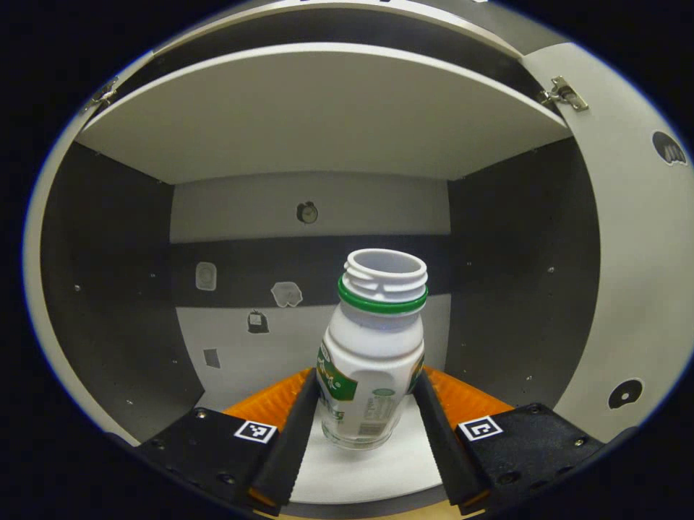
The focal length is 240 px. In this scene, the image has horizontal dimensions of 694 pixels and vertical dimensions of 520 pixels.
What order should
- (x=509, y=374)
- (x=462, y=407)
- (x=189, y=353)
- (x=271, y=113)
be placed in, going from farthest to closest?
1. (x=189, y=353)
2. (x=509, y=374)
3. (x=271, y=113)
4. (x=462, y=407)

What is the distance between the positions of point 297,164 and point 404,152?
0.463ft

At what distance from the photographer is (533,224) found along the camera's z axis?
18.8 centimetres

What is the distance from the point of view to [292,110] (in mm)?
154

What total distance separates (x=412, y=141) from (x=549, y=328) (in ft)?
0.900

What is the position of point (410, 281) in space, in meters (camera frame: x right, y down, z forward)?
(0.021, 0.008, 0.073)

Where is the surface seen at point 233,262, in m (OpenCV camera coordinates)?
(-0.170, 0.004, 0.316)

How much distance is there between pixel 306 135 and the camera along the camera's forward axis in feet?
0.669

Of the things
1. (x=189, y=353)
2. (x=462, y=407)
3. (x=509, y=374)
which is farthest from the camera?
(x=189, y=353)

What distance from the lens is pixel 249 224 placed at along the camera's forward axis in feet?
1.035

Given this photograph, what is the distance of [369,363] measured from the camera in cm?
7.9

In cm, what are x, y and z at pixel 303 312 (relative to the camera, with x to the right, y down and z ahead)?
(-6.6, 9.0, 33.9)

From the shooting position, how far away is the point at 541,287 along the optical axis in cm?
18.0

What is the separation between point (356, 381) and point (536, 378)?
24.8 cm

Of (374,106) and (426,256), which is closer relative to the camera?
(374,106)

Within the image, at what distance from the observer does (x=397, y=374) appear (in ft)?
0.264

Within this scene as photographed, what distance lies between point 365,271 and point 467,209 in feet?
1.012

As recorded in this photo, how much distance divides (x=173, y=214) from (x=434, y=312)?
0.483m

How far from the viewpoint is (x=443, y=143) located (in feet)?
0.685

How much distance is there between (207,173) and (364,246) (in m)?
0.273

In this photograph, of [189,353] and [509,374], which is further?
[189,353]

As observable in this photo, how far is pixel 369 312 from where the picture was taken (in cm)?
7.4

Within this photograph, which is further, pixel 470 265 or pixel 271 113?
pixel 470 265
